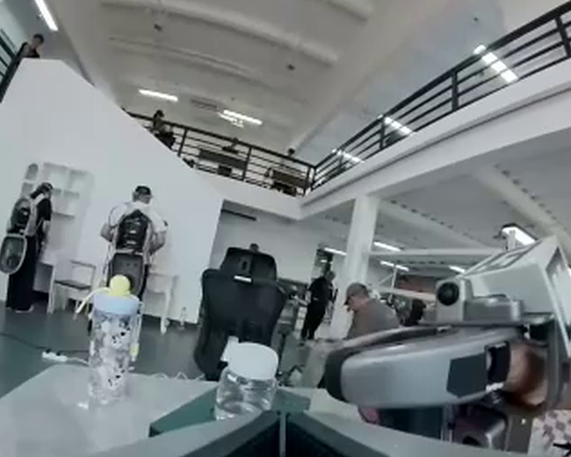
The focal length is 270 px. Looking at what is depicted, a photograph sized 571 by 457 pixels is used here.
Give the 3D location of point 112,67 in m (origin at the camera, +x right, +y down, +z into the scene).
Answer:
(-4.266, -4.234, 5.945)

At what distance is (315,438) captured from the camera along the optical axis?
7.4 cm

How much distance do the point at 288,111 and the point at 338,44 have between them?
2.208 metres

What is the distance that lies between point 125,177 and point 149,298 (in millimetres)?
1769

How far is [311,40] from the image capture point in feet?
16.734

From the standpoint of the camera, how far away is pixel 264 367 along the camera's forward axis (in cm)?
30.8

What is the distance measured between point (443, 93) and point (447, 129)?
35.89 inches

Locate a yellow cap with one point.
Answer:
(120,286)

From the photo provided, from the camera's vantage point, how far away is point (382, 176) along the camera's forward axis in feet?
11.442

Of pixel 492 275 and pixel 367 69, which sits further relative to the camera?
pixel 367 69

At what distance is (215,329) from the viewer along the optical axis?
5.130 feet

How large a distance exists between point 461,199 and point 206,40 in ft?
19.080

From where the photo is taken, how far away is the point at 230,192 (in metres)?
5.520

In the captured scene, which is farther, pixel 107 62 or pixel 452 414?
pixel 107 62

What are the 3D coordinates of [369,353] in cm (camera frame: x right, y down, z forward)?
(3.7, 5.4, 10.8)

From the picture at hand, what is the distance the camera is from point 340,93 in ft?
17.197

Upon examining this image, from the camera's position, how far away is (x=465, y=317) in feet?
0.523

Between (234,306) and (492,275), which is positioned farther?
(234,306)

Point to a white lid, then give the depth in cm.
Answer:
(252,360), 31.1 cm
